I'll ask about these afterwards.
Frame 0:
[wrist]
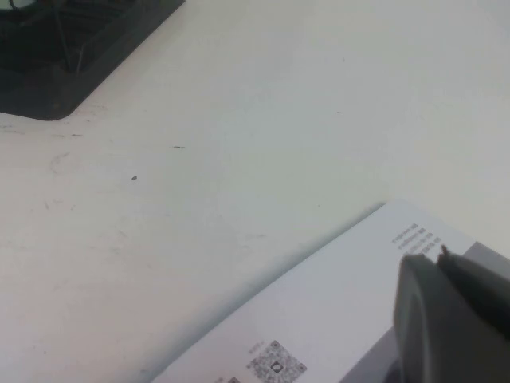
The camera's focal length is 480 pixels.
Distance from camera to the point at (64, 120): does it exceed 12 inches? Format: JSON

{"answer": true}

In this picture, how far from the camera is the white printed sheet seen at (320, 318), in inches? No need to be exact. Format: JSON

{"answer_in": 10}

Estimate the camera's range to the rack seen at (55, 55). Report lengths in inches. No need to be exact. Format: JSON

{"answer_in": 16}

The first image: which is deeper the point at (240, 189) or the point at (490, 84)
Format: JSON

{"answer": "point at (490, 84)"}

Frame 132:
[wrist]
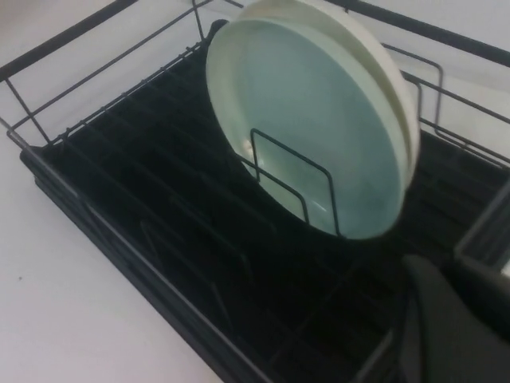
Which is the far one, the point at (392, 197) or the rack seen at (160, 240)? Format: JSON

{"answer": "rack seen at (160, 240)"}

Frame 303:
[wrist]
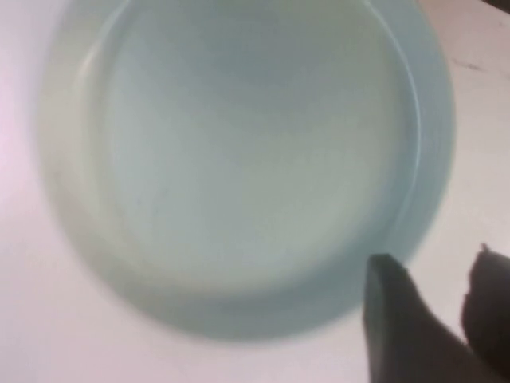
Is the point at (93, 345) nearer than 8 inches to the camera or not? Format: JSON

{"answer": false}

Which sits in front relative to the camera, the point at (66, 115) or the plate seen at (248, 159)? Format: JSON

{"answer": "plate seen at (248, 159)"}

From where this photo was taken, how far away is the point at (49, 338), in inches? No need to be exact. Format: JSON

{"answer_in": 11}

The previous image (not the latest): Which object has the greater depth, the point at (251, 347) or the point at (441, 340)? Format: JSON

{"answer": "point at (251, 347)"}

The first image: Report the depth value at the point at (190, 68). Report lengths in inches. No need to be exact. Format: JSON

{"answer_in": 19}

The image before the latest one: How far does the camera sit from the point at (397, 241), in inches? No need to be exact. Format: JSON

{"answer_in": 16}

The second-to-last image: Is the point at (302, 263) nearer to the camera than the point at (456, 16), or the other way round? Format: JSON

{"answer": "point at (302, 263)"}

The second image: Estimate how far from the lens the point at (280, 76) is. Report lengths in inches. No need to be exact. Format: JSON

{"answer_in": 14}

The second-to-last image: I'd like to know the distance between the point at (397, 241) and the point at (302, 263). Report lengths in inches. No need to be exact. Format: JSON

{"answer_in": 3}

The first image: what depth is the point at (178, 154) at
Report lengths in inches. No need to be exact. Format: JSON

{"answer_in": 14}

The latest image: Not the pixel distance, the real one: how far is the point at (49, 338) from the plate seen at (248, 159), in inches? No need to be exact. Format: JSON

{"answer_in": 7}

